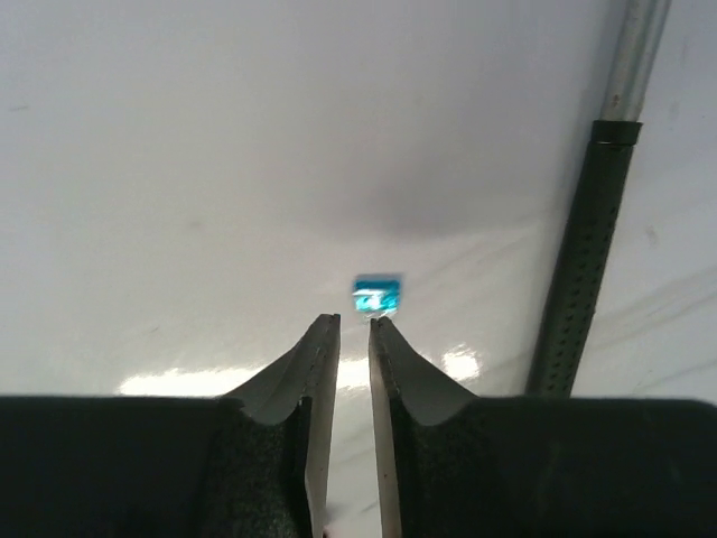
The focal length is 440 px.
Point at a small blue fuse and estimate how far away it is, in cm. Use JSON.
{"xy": [376, 291], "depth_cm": 18.4}
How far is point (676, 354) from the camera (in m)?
0.190
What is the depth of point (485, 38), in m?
0.150
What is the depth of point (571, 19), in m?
0.148
